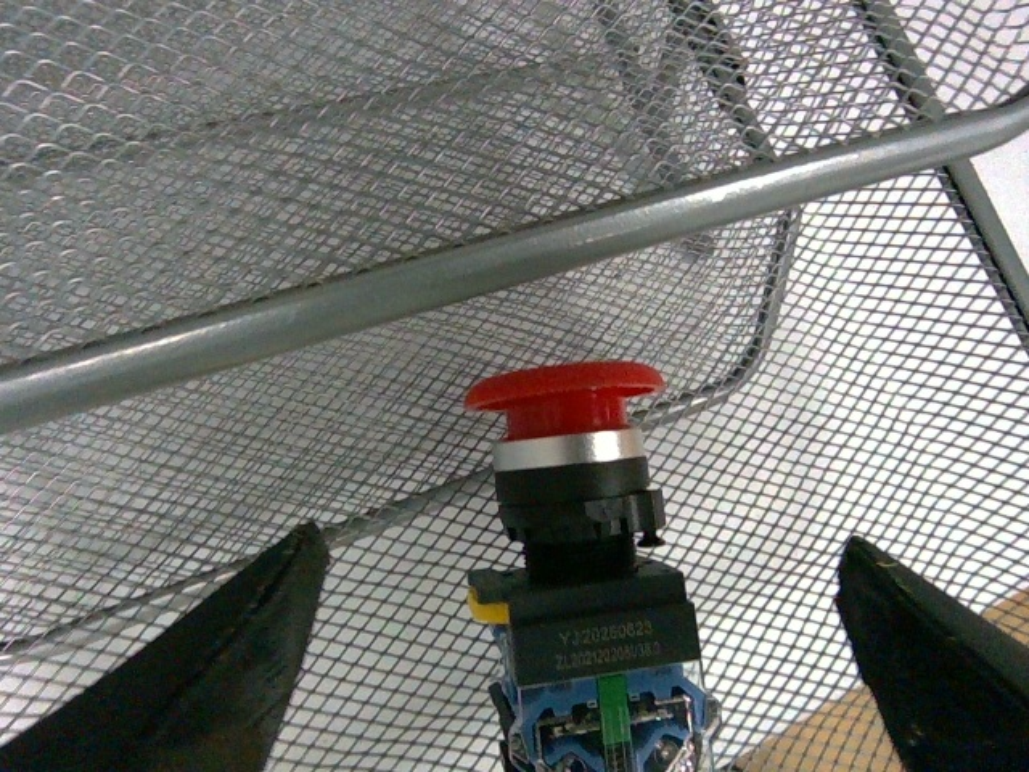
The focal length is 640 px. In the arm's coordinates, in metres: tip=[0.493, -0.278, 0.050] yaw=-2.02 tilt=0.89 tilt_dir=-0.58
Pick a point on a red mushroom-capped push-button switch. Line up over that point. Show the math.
Red mushroom-capped push-button switch: pixel (579, 484)
Spot straight below the gripper: (551, 541)
Gap right in the image: about 0.005 m
Gap up in the image: about 0.009 m
Image right, in the arm's axes = (cos(yaw), sin(yaw)) = (cos(-2.02), sin(-2.02)) = (-0.434, -0.901)
Image up, in the arm's axes = (-sin(yaw), cos(yaw)) = (0.901, -0.434)
Move = gap right * image right + gap up * image up = 0.005 * (-0.434, -0.901) + 0.009 * (0.901, -0.434) = (0.006, -0.008) m
Goal = tip + move = (0.493, -0.278) + (0.006, -0.008) = (0.499, -0.286) m
Length of the move = sqrt(0.006^2 + (-0.008)^2) = 0.010 m
Already lined up (within 0.02 m)? 0.010 < 0.02, so yes
